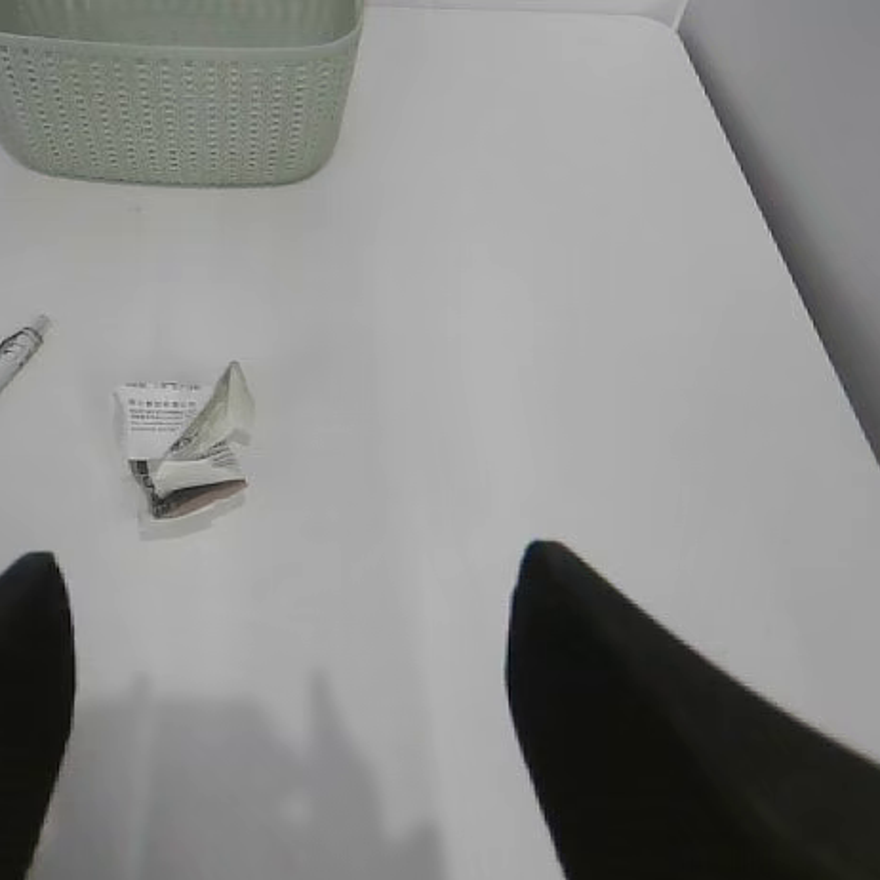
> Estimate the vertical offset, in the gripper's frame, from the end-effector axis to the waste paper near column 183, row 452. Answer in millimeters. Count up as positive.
-102
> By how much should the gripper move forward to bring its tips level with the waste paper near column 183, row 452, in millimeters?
255
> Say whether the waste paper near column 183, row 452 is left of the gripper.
Yep.
